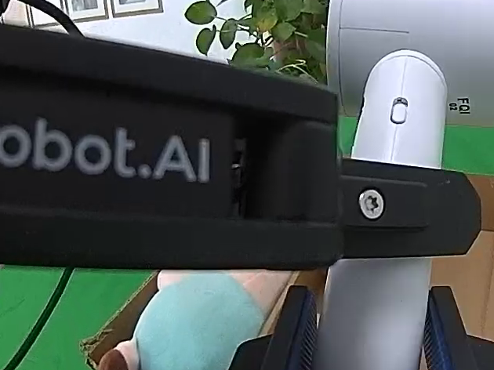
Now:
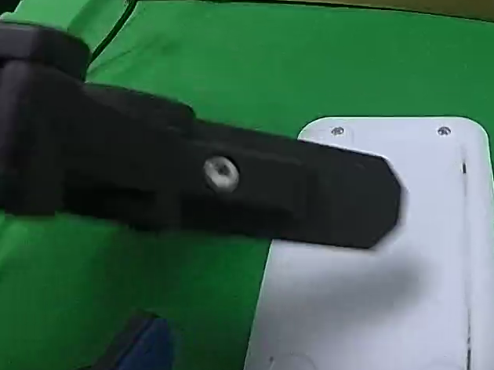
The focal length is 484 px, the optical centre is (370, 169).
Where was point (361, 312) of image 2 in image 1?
out of view
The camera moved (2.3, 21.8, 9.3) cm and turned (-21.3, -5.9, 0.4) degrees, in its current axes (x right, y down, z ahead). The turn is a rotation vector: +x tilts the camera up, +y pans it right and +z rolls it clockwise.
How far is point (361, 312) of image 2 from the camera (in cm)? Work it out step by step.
Same point in image 1: out of view, so can't triangulate
Depth ≈ 13.2 cm
